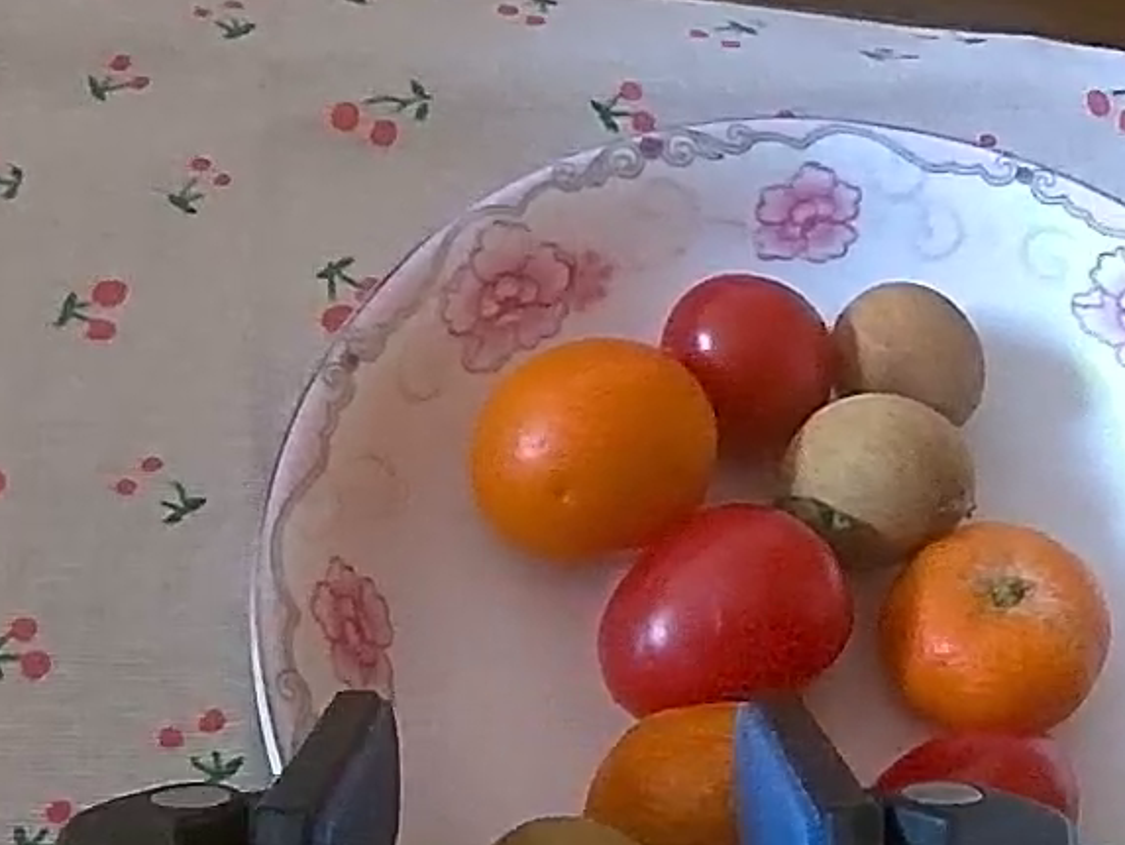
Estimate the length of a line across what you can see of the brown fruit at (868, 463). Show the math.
Actual size ≈ 2.7 cm
Edges: (815, 414), (943, 534)
Size in pixels = √((943 − 815)² + (534 − 414)²) = 175 px
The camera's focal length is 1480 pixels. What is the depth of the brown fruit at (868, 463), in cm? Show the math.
Distance from the camera = focal length × actual size / size in pixels = 1480 × 2.7 / 175 = 22.8 cm
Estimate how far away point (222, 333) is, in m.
0.254
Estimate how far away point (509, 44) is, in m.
0.296
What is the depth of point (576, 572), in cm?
22.2
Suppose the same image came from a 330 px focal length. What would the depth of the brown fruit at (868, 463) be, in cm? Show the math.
Distance from the camera = focal length × actual size / size in pixels = 330 × 2.7 / 175 = 5.1 cm
